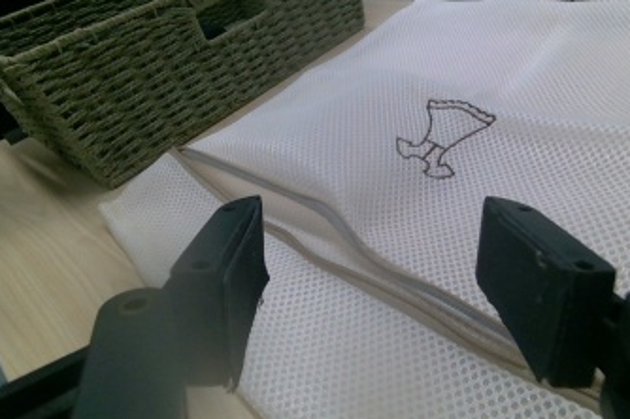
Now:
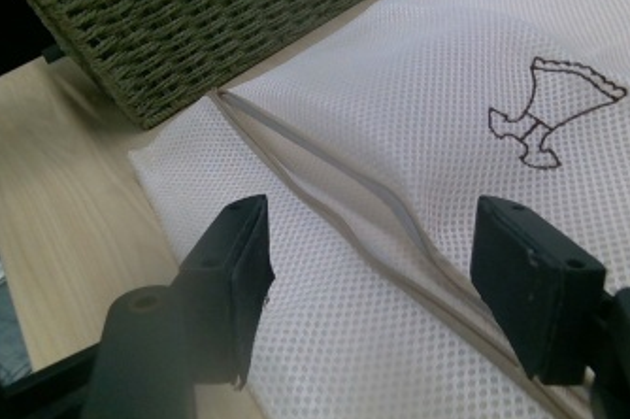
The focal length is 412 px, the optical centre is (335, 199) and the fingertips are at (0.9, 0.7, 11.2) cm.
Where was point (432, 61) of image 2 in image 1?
[350, 107]
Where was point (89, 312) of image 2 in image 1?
[67, 339]
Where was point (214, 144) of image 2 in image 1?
[176, 190]
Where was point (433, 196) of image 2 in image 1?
[358, 205]
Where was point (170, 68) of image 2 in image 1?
[133, 134]
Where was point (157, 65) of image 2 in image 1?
[122, 131]
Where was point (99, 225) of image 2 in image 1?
[72, 270]
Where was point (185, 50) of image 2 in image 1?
[146, 118]
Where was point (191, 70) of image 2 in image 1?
[152, 135]
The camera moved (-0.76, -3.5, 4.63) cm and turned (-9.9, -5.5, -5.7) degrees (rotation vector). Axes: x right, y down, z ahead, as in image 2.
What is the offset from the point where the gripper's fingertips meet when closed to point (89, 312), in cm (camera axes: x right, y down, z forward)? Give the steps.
Same point in image 1: (67, 339)
Lens distortion: small
With the camera's turn undone = (67, 339) rotated by (9.9, 5.5, 5.7) degrees = (120, 235)
Parallax in y = 235 - 312 = -77 px
Pixels from centre = 235 - 199 = 36 px
Depth = (focal length * move down - pixels from centre * move ahead) / parallax = (412 * (-3.5) - 36 * 4.63) / (-77) = (-1442 - 166.68) / (-77) = -1608.68 / (-77) = 20.9 cm
Right of the camera = (x - centre x) * depth / focal length = (89 - 335) * 20.9 / 412 = -12.5 cm
Down from the camera = (y - centre y) * depth / focal length = (312 - 199) * 20.9 / 412 = 5.7 cm
From the fingertips = (right, down, depth) - fingertips = (-12.5, 5.7, 20.9) - (0.9, 0.7, 11.2) = (-13.4, 5.0, 9.7) cm
Between the fingers? no
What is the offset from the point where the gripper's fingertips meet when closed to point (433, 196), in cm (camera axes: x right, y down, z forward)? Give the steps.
Same point in image 1: (358, 205)
Lens distortion: small
With the camera's turn undone = (358, 205) rotated by (9.9, 5.5, 5.7) degrees = (401, 137)
Parallax in y = 137 - 196 = -59 px
Pixels from centre = 137 - 199 = -62 px
Depth = (focal length * move down - pixels from centre * move ahead) / parallax = (412 * (-3.5) - (-62) * 4.63) / (-59) = (-1442 - (-287.06)) / (-59) = -1154.94 / (-59) = 19.6 cm
Right of the camera = (x - centre x) * depth / focal length = (433 - 335) * 19.6 / 412 = 4.7 cm
Down from the camera = (y - centre y) * depth / focal length = (196 - 199) * 19.6 / 412 = -0.1 cm
From the fingertips = (right, down, depth) - fingertips = (4.7, -0.1, 19.6) - (0.9, 0.7, 11.2) = (3.8, -0.8, 8.4) cm
Between the fingers? no
